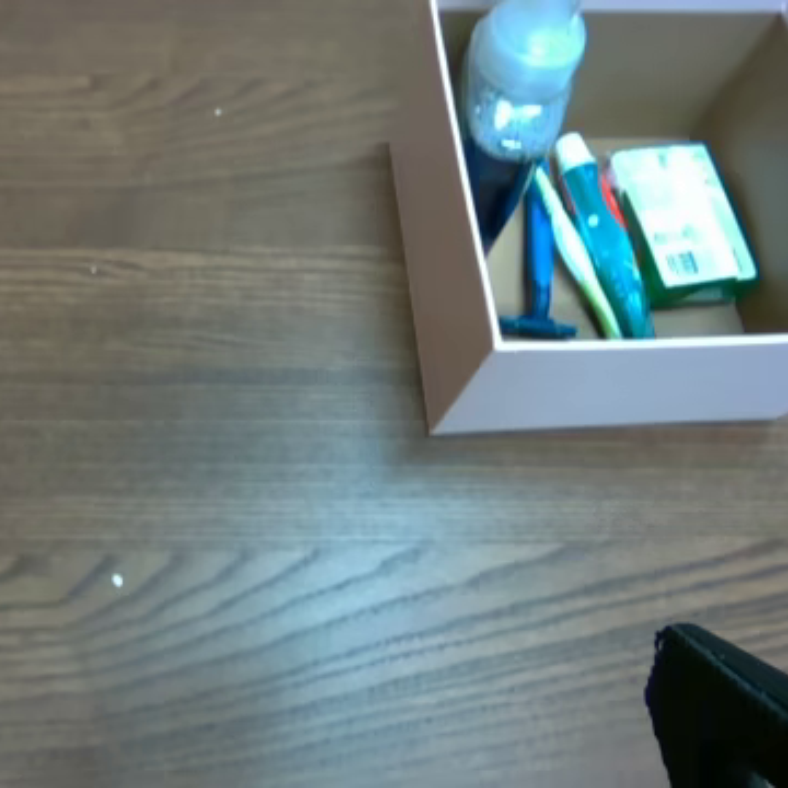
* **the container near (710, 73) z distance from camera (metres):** 0.38
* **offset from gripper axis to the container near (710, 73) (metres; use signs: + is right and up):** 0.22, 0.06
